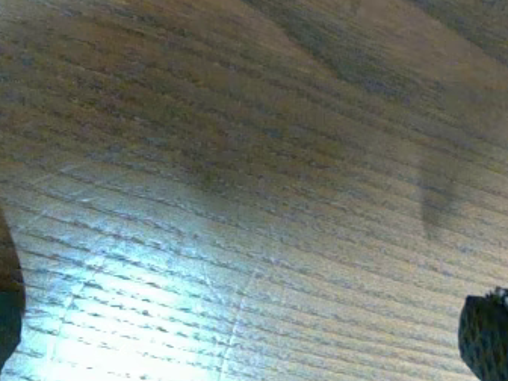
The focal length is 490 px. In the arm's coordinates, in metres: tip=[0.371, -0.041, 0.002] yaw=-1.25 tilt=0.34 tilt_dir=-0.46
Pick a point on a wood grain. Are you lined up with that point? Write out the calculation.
Wood grain: at (322, 97)
Spot straight below the gripper: (225, 286)
Error right in the image: about 0.020 m
Error up in the image: about 0.041 m
Image right, in the arm's axes = (cos(yaw), sin(yaw)) = (cos(-1.25), sin(-1.25)) = (0.315, -0.949)
Image up, in the arm's axes = (-sin(yaw), cos(yaw)) = (0.949, 0.315)
Move = error right * image right + error up * image up = 0.020 * (0.315, -0.949) + 0.041 * (0.949, 0.315) = (0.045, -0.006) m
Target = tip + move = (0.371, -0.041) + (0.045, -0.006) = (0.416, -0.047) m
Distance to move = sqrt(0.045^2 + (-0.006)^2) = 0.045 m
Lined up (within 0.02 m)? 0.045 >= 0.02, so no
